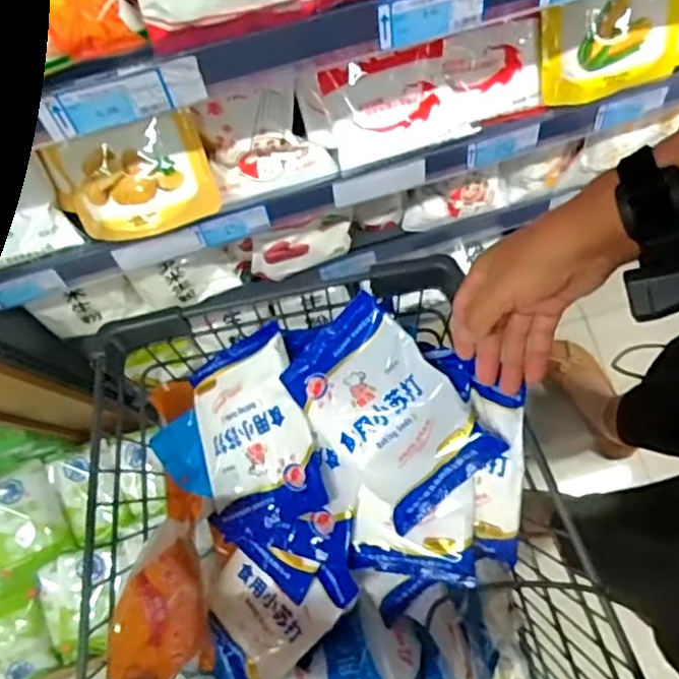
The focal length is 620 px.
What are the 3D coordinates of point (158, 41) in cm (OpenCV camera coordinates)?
(-12.3, -20.1, 42.0)

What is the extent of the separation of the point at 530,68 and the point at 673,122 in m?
0.27

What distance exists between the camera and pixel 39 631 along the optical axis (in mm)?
956

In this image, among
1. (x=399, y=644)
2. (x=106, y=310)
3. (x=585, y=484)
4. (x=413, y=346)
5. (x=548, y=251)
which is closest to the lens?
(x=548, y=251)

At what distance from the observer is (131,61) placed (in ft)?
1.41

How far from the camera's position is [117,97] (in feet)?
1.46

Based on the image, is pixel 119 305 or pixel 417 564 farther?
pixel 119 305

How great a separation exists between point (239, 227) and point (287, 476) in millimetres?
267

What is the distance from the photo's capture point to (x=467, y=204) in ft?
2.75

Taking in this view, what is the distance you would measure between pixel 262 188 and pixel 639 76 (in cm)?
41.1

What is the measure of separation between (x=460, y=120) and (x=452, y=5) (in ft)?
0.61

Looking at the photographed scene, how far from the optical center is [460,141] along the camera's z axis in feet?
2.17

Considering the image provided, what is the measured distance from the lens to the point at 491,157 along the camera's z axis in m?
0.70

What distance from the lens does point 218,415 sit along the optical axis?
0.64 metres

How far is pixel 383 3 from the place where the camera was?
17.61 inches

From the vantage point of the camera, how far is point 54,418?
89.2 cm

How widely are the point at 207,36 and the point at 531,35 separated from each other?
344 millimetres

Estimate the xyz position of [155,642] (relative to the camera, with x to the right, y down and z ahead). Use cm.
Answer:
(-15.6, 25.7, 52.6)

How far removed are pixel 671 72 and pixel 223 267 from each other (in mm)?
567

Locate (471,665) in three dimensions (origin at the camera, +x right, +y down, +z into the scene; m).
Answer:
(0.127, 0.314, 0.599)

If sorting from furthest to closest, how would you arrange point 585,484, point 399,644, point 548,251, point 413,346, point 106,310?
point 585,484, point 106,310, point 399,644, point 413,346, point 548,251

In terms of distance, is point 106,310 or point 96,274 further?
point 106,310
